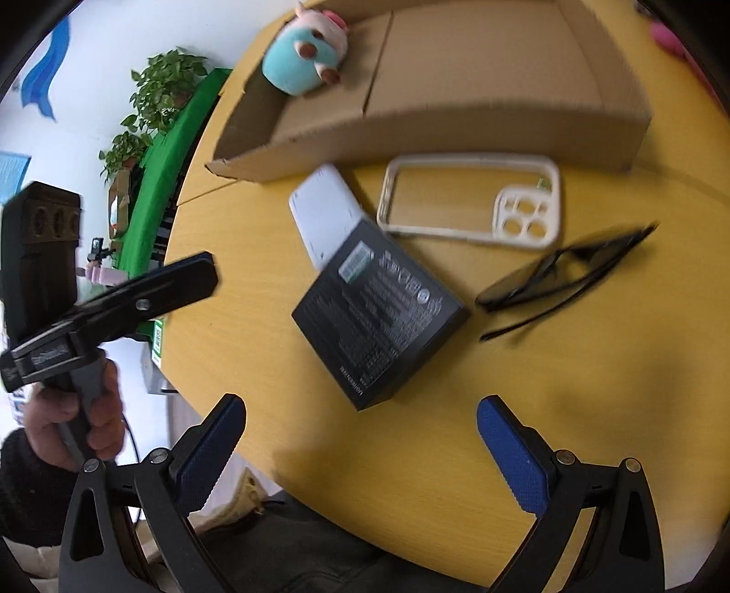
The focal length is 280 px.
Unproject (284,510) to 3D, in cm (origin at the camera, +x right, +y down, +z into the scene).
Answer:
(-8.8, 22.6, 25.8)

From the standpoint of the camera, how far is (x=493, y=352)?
7.07 inches

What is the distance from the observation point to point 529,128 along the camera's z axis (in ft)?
0.42

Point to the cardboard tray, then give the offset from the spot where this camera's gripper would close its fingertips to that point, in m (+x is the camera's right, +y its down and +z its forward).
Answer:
(456, 123), offset (0.063, -0.165, 0.019)

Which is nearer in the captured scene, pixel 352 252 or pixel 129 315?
pixel 129 315

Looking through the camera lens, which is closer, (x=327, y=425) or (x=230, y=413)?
(x=230, y=413)

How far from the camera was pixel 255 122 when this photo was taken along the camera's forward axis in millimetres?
309

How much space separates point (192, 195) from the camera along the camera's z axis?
0.48 m

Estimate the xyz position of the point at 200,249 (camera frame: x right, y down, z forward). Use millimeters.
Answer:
(-284, -115, 428)

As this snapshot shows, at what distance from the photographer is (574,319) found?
5.88 inches

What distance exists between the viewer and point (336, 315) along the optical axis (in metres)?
0.20

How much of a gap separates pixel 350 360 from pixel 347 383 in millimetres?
17

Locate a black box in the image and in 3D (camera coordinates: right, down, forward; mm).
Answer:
(379, 310), at (12, -3, 182)

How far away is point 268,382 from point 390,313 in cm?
19.1

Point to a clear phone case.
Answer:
(475, 201)

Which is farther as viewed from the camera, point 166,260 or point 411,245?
point 166,260

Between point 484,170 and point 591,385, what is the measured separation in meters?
0.18

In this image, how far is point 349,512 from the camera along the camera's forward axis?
0.23 meters

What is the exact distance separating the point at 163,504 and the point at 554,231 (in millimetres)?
240

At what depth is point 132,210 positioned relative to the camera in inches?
39.83
